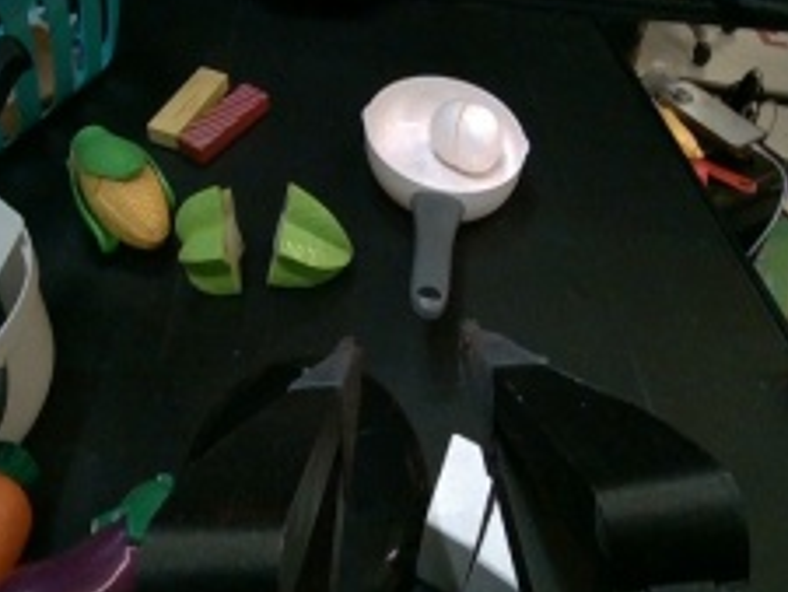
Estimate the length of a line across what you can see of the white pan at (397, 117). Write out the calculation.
Actual span ≈ 9.1 cm
Edge pixels: (400, 204), (520, 168)
Apparent span = √((520 − 400)² + (204 − 168)²) = 125 px
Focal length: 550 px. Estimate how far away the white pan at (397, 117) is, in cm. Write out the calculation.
Depth = focal length × actual span / apparent span = 550 × 9.1 / 125 = 40.0 cm
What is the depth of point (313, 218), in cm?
32.5
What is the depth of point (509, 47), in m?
0.557
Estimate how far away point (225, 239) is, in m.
0.311
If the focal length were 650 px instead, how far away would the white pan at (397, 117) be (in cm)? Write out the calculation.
Depth = focal length × actual span / apparent span = 650 × 9.1 / 125 = 47.3 cm
